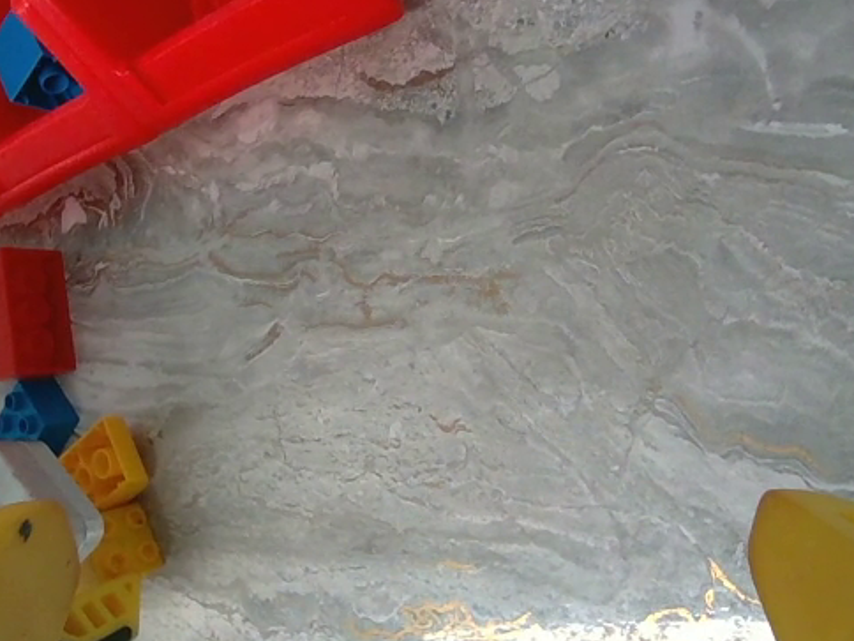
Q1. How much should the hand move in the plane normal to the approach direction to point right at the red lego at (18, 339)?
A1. Left: 18.8 centimetres and down: 10.0 centimetres.

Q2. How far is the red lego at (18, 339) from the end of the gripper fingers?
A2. 30.3 centimetres.

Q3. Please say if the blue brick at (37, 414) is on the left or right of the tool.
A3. Left.

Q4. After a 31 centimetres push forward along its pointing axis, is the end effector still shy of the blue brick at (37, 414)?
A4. No.

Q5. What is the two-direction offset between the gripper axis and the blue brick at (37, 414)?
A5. Left: 18.1 centimetres and down: 13.5 centimetres.

